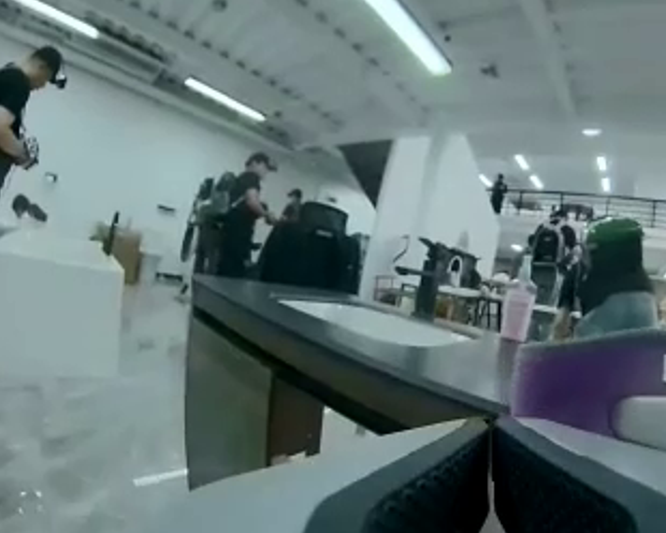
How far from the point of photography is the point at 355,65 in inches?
124.41

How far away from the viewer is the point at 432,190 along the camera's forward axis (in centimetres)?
357.4

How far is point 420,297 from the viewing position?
833mm

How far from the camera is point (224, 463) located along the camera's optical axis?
2.318 ft

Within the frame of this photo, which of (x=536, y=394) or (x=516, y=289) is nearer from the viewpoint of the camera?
(x=536, y=394)

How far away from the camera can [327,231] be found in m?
1.993

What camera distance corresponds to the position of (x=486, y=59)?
2463 mm

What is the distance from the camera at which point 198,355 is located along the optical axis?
0.813 meters

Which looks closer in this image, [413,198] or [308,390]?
[308,390]

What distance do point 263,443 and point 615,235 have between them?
150.3cm

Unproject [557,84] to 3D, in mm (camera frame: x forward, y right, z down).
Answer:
(2103, 1774, -1634)

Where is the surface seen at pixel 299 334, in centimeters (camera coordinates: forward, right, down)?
(51.8, -5.2, 10.1)

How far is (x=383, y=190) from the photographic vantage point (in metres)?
4.400

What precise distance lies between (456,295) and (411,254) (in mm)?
883

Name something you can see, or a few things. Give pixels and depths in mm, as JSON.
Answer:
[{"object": "cabinet", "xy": [321, 364], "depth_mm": 479}]

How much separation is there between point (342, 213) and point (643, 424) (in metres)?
1.979

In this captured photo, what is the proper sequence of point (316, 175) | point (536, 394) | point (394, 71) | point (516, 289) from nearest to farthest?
1. point (536, 394)
2. point (516, 289)
3. point (394, 71)
4. point (316, 175)

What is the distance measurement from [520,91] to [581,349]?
357.8 cm
